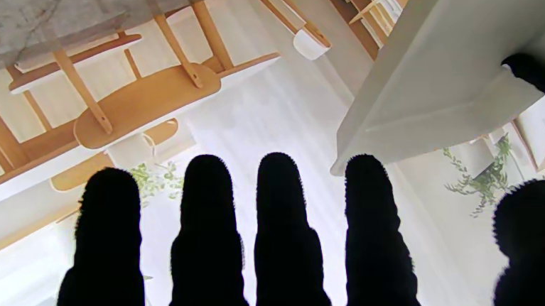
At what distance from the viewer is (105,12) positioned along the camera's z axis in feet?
1.389

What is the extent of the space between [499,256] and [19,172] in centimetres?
62.8

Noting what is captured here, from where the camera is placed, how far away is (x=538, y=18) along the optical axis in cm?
30.6

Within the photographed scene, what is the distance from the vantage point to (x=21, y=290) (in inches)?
16.60

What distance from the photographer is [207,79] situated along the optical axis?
502 mm

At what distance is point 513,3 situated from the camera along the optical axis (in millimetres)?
276

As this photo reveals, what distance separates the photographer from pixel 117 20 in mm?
458

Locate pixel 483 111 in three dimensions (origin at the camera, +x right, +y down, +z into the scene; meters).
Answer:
(0.249, -0.048, 0.435)

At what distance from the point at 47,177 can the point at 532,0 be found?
50.1 cm

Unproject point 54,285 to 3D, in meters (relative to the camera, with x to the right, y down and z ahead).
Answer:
(-0.222, 0.134, 0.426)

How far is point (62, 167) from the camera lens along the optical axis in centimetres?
45.3

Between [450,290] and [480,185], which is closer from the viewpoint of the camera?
[450,290]

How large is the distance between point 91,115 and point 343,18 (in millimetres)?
373

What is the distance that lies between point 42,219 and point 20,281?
0.204ft

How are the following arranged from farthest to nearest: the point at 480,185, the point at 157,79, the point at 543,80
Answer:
1. the point at 480,185
2. the point at 157,79
3. the point at 543,80

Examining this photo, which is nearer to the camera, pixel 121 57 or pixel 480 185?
pixel 121 57

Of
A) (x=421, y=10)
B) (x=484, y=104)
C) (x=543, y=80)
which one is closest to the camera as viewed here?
(x=421, y=10)

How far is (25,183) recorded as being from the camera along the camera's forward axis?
44.4cm

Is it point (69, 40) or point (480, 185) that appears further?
point (480, 185)

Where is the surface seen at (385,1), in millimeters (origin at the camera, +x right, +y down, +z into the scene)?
(184, -247, 602)

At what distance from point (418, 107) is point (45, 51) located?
423 mm

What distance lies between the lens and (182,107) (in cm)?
48.7

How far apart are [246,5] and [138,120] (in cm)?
22.1
